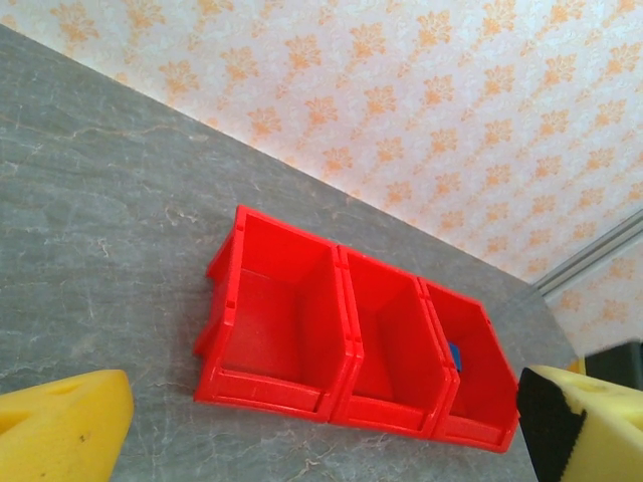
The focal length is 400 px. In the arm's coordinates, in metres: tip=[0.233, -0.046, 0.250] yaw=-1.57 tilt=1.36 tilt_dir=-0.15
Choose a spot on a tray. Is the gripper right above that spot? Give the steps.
Tray: at (272, 386)
Going straight down, the gripper lands: below the image
Error right in the image ≈ 0.081 m
Error up in the image ≈ 0.117 m
Image right, in the arm's axes = (cos(yaw), sin(yaw)) = (cos(-1.57), sin(-1.57)) = (0.001, -1.000)
Image up, in the arm's axes = (-sin(yaw), cos(yaw)) = (1.000, 0.001)
Move = error right × image right + error up × image up = 0.081 × (0.001, -1.000) + 0.117 × (1.000, 0.001) = (0.117, -0.081) m
New position = tip + move = (0.233, -0.046) + (0.117, -0.081) = (0.350, -0.127) m
Length of the move = √(0.117² + (-0.081)²) = 0.142 m
Lined up (within 0.02 m)? 0.142 ≥ 0.02, so no
